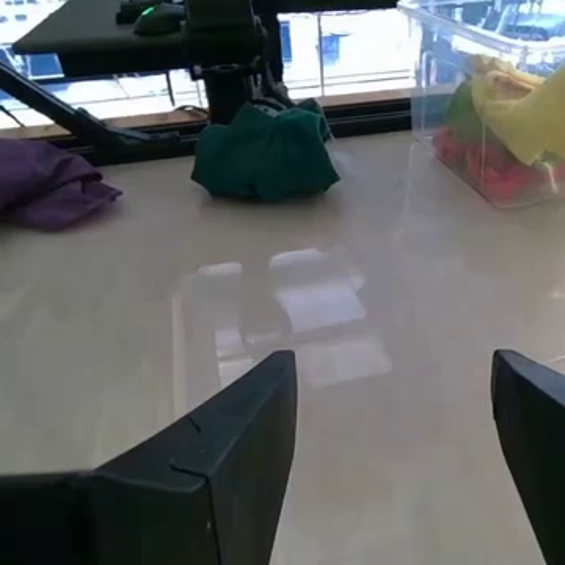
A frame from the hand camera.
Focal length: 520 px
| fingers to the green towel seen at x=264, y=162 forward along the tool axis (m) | 0.39 |
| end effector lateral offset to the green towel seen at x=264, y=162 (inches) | left 4 |
